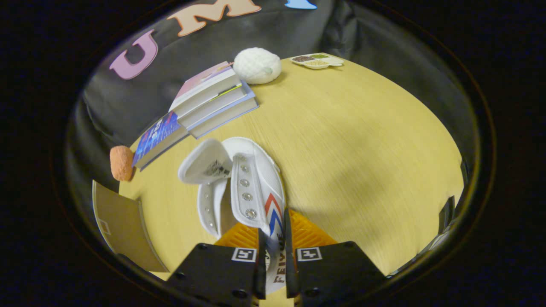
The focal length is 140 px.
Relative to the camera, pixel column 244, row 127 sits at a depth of 26cm.
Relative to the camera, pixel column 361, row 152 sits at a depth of 18cm.
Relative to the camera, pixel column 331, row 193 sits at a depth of 17cm.
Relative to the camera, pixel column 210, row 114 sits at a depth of 26cm.
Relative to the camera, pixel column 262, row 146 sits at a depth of 23cm.
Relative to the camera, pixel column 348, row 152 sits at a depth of 19cm.
